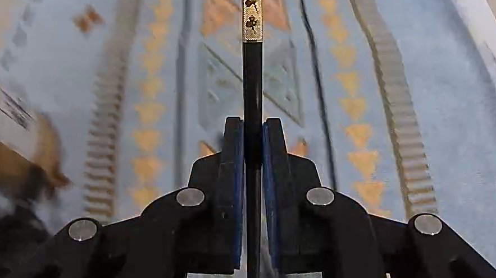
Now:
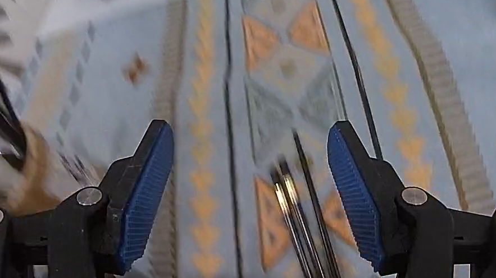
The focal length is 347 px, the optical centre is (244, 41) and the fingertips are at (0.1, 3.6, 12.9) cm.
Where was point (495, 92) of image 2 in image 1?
[442, 95]
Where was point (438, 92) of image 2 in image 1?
[390, 86]
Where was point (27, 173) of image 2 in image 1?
out of view
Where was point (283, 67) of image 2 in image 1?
[240, 38]
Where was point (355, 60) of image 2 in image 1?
[313, 43]
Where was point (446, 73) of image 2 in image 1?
[399, 70]
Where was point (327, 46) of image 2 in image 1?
[286, 25]
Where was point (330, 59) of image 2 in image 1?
[288, 38]
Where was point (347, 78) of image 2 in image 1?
[303, 58]
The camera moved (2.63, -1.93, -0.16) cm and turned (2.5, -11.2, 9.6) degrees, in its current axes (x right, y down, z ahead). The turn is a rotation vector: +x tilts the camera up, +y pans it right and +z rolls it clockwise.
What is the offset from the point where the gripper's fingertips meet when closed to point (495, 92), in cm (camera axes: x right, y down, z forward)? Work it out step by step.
In image 1: (442, 95)
Lens distortion: too large to triangulate
Estimated depth: about 25.5 cm
Right of the camera: about 23.0 cm
Down from the camera: about 4.7 cm
Offset = (right, down, depth) - fingertips = (23.0, 4.7, 25.5) - (0.1, 3.6, 12.9) = (22.9, 1.1, 12.6) cm
Between the fingers? no
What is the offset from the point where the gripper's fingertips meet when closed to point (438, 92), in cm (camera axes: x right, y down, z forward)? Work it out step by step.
In image 1: (390, 86)
Lens distortion: too large to triangulate
Estimated depth: about 27.7 cm
Right of the camera: about 17.6 cm
Down from the camera: about 4.6 cm
Offset = (right, down, depth) - fingertips = (17.6, 4.6, 27.7) - (0.1, 3.6, 12.9) = (17.5, 1.0, 14.8) cm
Between the fingers? no
